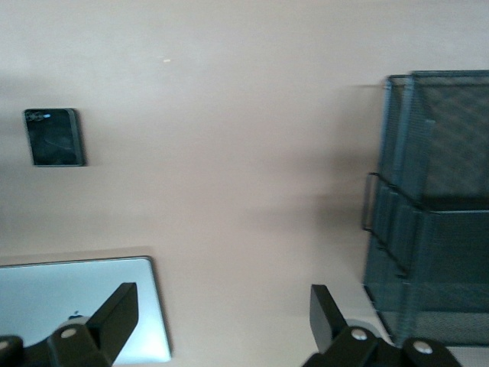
Operator: Relative to my fingertips, how far to the side is the small square black phone (cm)?
Robot: Estimate: 26.7 cm to the left.
Operator: Along the approach direction, how far must the gripper still advance to reach the small square black phone (cm)?
Robot: Something like 27.9 cm.
Operator: In the gripper's own coordinates, how far up or down is the small square black phone from its approach axis (cm)?
Robot: Should be 10.9 cm up.
